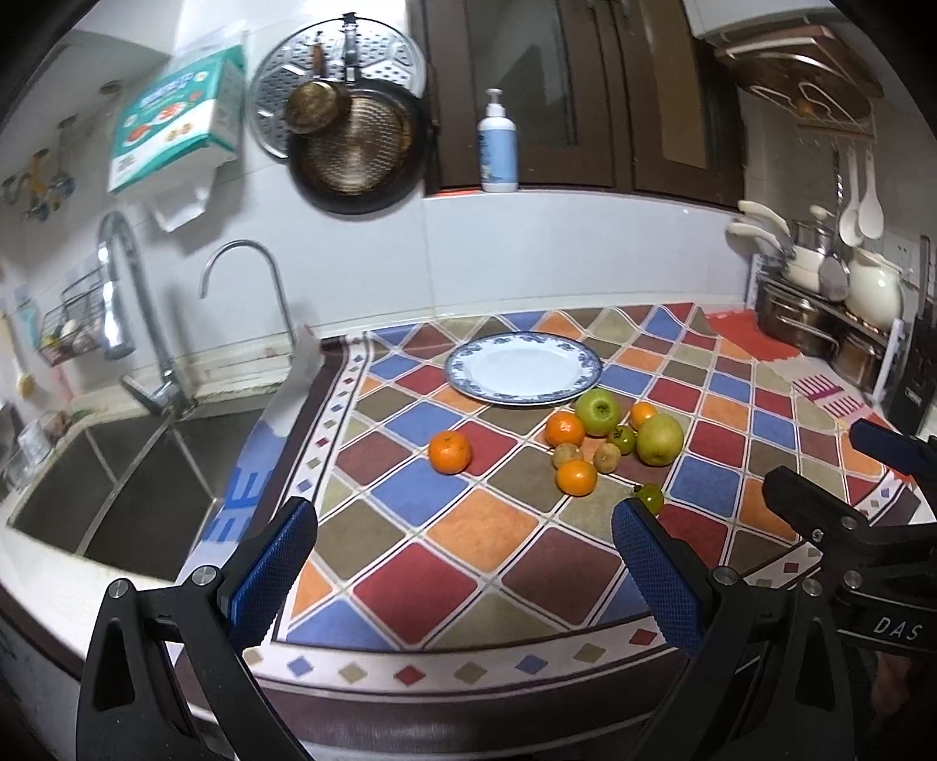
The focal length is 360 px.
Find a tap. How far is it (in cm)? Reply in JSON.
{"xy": [170, 400], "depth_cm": 48.3}
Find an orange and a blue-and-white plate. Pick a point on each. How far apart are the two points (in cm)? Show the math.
Orange: at (450, 450), depth ≈ 32.9 cm
Blue-and-white plate: at (505, 368), depth ≈ 51.2 cm
Offset in the image plane ≈ 11.5 cm
Depth offset = 51.2 - 32.9 = 18.3 cm
Straight-line distance = √(offset in the image plane² + depth offset²) = √(11.5² + 18.3²) = 21.6 cm
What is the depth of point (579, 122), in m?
0.506
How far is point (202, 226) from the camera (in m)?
0.458
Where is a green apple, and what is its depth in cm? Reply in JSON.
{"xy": [597, 408], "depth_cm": 35.0}
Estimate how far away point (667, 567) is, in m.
0.069
